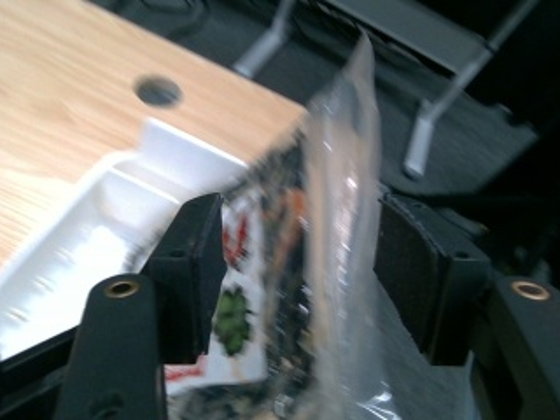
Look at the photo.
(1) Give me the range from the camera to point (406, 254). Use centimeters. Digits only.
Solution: 8.7
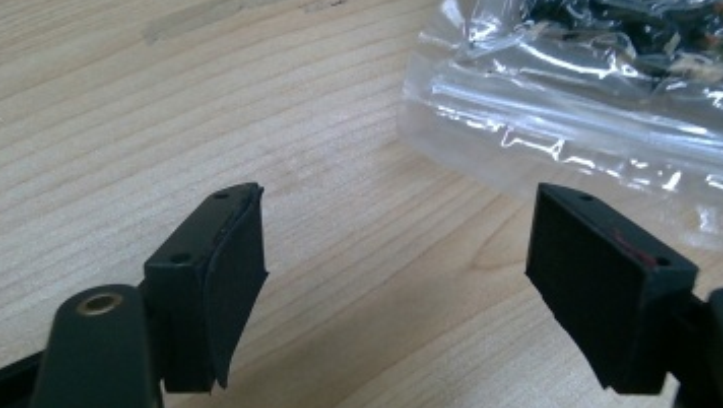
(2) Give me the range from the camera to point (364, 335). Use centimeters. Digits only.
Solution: 12.3
